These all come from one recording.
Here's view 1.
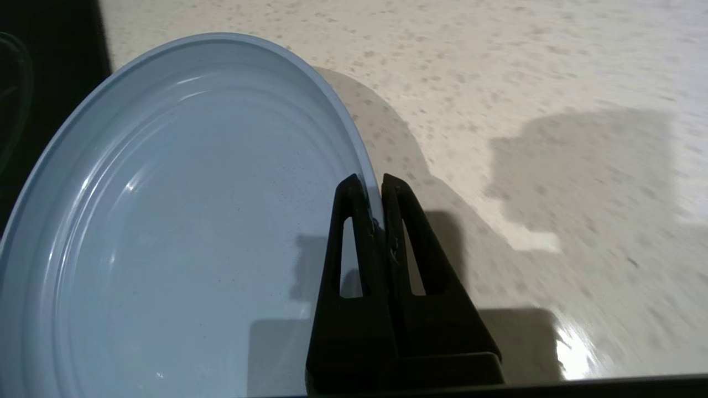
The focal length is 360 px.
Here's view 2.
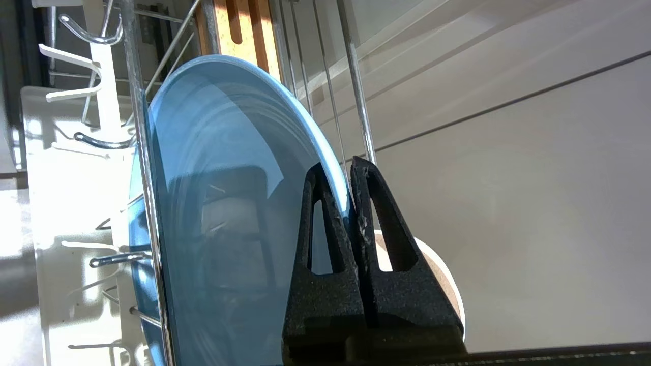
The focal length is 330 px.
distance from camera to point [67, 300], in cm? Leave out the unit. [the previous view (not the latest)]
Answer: 18.1
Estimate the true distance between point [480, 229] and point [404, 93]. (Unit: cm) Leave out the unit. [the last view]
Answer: 16.4
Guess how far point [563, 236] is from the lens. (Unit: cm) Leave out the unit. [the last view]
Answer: 26.1
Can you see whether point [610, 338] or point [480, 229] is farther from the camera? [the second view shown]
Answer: point [480, 229]
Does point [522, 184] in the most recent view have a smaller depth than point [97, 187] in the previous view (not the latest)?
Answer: Nope.
